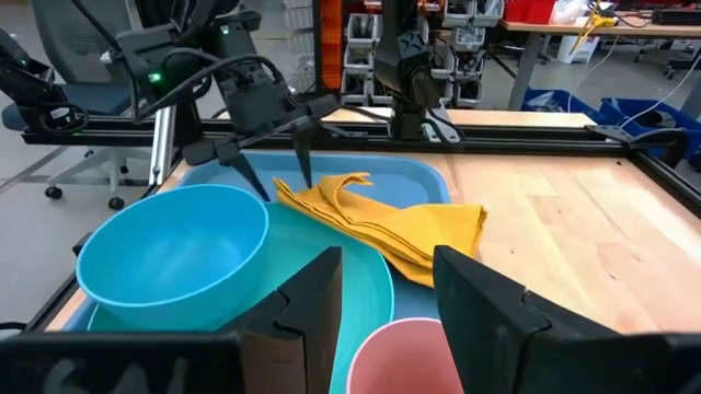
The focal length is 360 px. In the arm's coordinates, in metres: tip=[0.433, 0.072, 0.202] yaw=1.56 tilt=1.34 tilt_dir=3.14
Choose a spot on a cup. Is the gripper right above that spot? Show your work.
Cup: at (400, 356)
Where the gripper would land: below the image
Offset right in the image ≈ 0.017 m
Offset up in the image ≈ 0.049 m
Image right, in the arm's axes = (cos(yaw), sin(yaw)) = (cos(1.56), sin(1.56)) = (0.011, 1.000)
Image up, in the arm's axes = (-sin(yaw), cos(yaw)) = (-1.000, 0.011)
Move = offset right * image right + offset up * image up = 0.017 * (0.011, 1.000) + 0.049 * (-1.000, 0.011) = (-0.049, 0.018) m
New position = tip + move = (0.433, 0.072) + (-0.049, 0.018) = (0.384, 0.090) m
Distance to move = sqrt((-0.049)^2 + 0.018^2) = 0.052 m
Lined up (within 0.02 m)? 0.052 >= 0.02, so no
